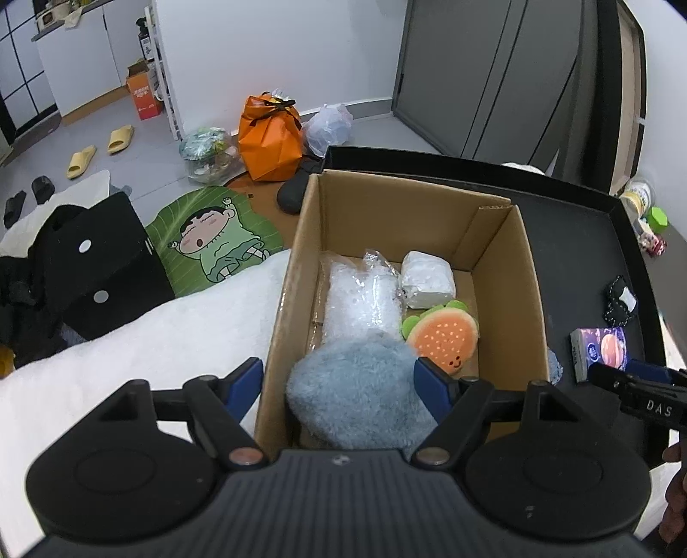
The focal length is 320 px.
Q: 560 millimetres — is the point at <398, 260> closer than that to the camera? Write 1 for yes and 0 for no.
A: 1
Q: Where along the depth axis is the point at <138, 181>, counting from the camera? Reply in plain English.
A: Roughly 1020 millimetres.
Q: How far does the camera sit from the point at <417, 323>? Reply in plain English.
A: Depth: 226 millimetres.
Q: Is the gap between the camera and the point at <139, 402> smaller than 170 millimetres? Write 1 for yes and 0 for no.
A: 1
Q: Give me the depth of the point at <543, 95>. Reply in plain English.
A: 677 millimetres or so.
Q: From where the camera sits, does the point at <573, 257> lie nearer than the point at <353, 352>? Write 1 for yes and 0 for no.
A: 0
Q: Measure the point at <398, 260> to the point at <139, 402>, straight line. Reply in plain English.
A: The distance is about 243 millimetres.
